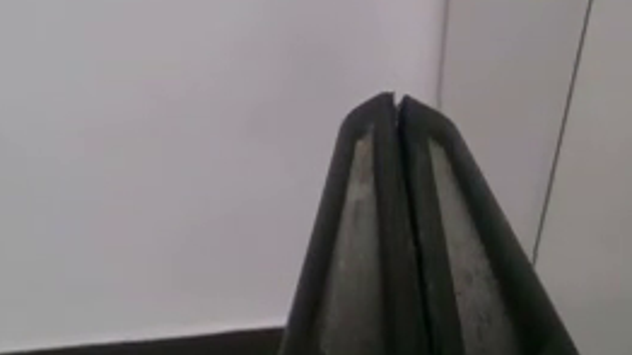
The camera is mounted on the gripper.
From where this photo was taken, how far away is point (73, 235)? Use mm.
Around 745 mm.
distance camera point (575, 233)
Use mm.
I'd say 465 mm.
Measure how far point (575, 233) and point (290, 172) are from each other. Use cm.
31.7 cm
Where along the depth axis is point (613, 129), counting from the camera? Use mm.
Somewhere near 412 mm.
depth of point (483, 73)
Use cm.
Estimated at 53.3 cm.
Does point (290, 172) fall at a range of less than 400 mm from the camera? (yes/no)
No
